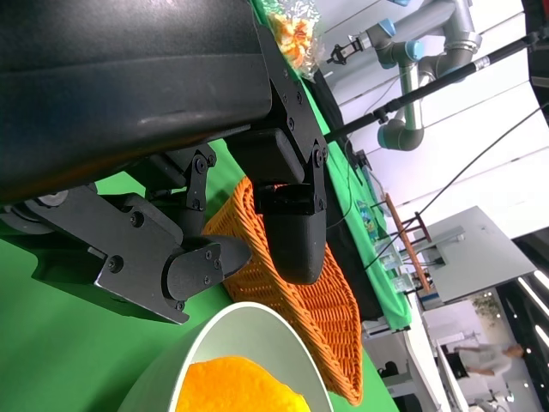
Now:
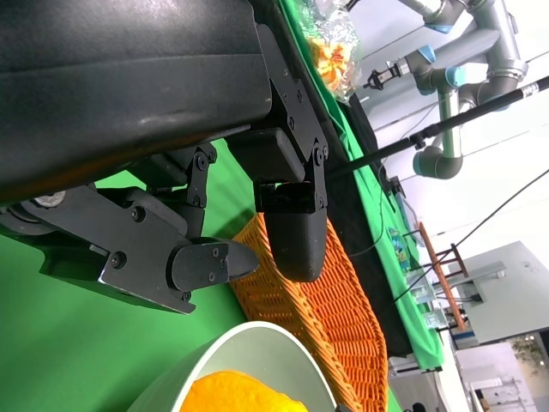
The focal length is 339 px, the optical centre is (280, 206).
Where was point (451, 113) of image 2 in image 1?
[412, 87]
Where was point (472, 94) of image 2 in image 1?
[431, 67]
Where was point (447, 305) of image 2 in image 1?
[413, 269]
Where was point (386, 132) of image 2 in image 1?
[351, 107]
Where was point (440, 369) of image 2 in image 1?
[408, 328]
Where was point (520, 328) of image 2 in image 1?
[478, 285]
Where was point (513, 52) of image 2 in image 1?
[468, 25]
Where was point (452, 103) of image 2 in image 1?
[412, 76]
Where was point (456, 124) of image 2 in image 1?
[417, 98]
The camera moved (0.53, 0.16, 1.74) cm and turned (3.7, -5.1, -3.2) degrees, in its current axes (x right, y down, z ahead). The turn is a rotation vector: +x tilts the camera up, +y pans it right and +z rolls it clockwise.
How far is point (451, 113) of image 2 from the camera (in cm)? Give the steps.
In image 1: (412, 87)
Lens distortion: small
Corrected for the turn = (412, 87) rotated by (-3.7, 5.1, 3.2) degrees = (451, 115)
Parallax in y = 115 - 113 = 2 px, too small to triangulate
Depth ≈ 130.2 cm
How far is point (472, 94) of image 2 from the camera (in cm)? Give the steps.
In image 1: (431, 67)
Lens distortion: small
Corrected for the turn = (431, 67) rotated by (-3.7, 5.1, 3.2) degrees = (472, 96)
Parallax in y = 96 - 94 = 2 px, too small to triangulate
Depth ≈ 152.1 cm
